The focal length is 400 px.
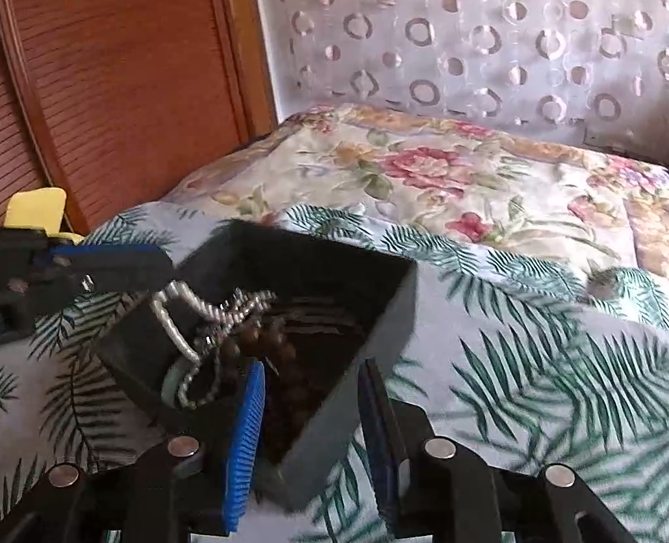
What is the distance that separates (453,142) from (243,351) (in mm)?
1124

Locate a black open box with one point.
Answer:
[378,315]

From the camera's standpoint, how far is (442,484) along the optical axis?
0.228ft

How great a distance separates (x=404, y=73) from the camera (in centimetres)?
183.1

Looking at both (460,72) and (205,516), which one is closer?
(205,516)

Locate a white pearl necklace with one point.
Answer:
[178,308]

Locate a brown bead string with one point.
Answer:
[281, 354]

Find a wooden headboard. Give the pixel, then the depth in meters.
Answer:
(86, 28), 0.690 meters

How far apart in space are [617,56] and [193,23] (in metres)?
1.734

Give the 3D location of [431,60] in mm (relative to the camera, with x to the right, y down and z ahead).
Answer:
(487, -1032, 1726)

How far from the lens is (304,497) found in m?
0.152

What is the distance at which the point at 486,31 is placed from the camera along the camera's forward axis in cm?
151.2

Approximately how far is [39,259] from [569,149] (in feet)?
4.376

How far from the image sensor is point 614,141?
59.40 inches

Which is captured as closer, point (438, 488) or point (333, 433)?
point (438, 488)

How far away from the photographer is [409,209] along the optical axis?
2.826ft

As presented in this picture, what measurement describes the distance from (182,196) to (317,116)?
23.94 inches

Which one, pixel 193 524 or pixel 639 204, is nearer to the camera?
pixel 193 524

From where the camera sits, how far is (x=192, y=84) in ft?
3.483

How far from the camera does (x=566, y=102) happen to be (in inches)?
60.54

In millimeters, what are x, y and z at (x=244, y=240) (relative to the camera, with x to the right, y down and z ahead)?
(-58, -20, 254)
